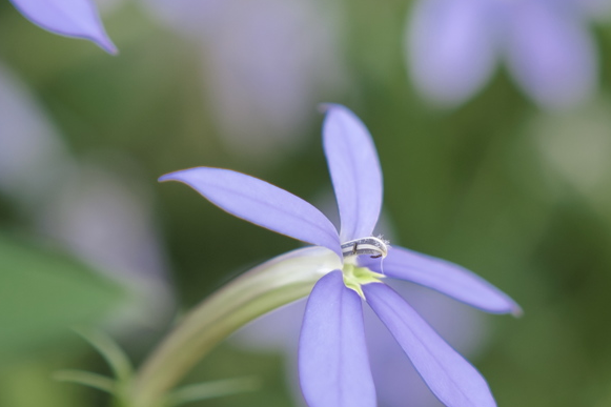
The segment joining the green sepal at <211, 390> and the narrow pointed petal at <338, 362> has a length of 1.4 in.
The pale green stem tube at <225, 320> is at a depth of 4.6 in.
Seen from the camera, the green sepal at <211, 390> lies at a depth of 5.2 in.
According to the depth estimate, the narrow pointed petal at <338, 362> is 4.0 in from the camera.
